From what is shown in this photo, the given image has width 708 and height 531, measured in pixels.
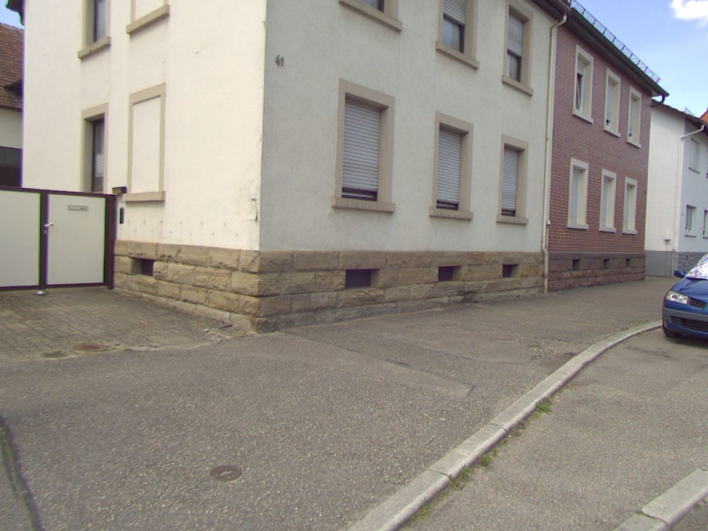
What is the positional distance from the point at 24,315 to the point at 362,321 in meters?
4.74

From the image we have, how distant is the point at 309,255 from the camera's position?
25.1ft

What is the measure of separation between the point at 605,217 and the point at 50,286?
610 inches

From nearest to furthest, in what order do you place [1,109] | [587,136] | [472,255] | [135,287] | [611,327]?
[611,327]
[135,287]
[472,255]
[587,136]
[1,109]

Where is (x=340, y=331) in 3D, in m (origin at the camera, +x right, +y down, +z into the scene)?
(-0.18, 0.86, 7.33)

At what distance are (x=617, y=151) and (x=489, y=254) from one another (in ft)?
28.3

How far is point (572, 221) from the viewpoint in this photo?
47.5 ft

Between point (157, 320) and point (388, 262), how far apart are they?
370 centimetres

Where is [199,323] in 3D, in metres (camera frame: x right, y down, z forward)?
(-2.15, 0.78, 7.50)

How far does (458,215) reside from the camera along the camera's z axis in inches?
408

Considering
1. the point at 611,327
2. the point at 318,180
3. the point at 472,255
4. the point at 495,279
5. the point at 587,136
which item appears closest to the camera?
the point at 318,180

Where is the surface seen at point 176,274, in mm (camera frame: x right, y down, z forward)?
(-2771, 138, 8411)

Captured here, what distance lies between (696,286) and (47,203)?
10.5 meters

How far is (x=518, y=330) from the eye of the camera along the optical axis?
26.7 feet

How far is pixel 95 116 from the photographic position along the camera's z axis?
1078cm

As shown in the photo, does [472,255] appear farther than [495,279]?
No

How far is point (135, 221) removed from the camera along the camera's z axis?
9434 millimetres

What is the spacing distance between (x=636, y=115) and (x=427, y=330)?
50.9ft

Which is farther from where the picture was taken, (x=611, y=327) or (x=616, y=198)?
(x=616, y=198)

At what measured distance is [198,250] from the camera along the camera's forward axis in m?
7.93

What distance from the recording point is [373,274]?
29.3 ft

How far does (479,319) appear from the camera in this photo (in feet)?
29.3

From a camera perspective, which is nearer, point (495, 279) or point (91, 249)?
point (91, 249)
